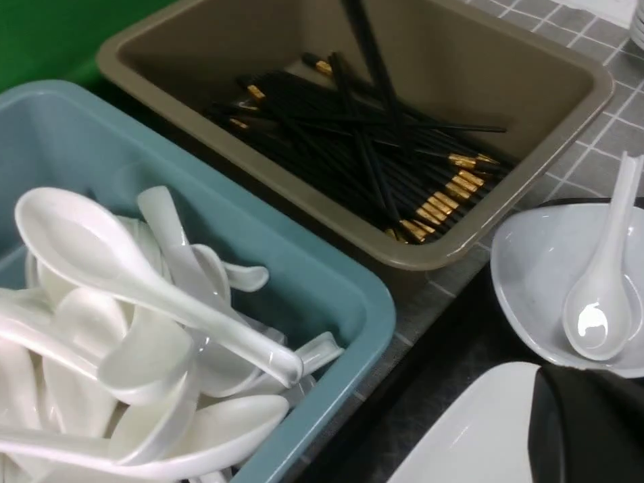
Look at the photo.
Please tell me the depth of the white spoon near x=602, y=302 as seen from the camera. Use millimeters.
368

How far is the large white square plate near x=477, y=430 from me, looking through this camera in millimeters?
319

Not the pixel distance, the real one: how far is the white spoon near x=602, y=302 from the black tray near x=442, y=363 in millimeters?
107

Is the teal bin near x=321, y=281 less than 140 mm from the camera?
no

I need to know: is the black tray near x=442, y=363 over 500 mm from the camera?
no

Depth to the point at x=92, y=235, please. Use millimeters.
314

